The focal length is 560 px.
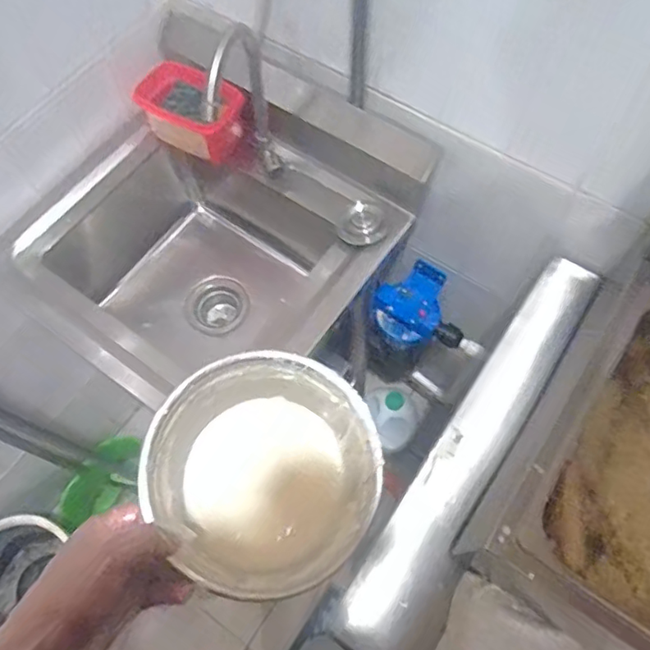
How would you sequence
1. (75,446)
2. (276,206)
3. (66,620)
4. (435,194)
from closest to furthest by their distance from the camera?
(66,620), (435,194), (276,206), (75,446)

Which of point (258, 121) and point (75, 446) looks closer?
point (258, 121)

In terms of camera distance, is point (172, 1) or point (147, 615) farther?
point (147, 615)

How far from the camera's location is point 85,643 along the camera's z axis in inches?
15.39

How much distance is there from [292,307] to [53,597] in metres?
0.54

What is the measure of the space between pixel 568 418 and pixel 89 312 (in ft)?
2.78

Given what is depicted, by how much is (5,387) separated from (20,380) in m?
0.03

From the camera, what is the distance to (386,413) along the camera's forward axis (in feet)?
4.16

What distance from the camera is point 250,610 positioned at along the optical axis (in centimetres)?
134.7

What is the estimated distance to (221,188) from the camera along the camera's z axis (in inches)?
44.57

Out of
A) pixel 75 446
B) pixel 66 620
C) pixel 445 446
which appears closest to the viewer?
pixel 66 620

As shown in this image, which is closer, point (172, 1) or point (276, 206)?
point (172, 1)

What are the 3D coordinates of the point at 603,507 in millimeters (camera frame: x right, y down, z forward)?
(280, 183, 565)

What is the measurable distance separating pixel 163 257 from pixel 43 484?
25.36 inches

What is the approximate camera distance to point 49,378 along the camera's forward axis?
1.17 meters

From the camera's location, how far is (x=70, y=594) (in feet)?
1.26

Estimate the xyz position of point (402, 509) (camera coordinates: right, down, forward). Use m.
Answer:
(0.094, 0.224, 0.683)

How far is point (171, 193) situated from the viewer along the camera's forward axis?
1.04 meters

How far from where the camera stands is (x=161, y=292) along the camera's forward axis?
3.659 ft

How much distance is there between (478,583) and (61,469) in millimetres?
1069

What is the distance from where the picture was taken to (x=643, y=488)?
0.57 m

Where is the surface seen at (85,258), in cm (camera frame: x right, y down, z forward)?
(-41.2, -11.5, 96.8)

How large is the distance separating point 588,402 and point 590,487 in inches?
3.79
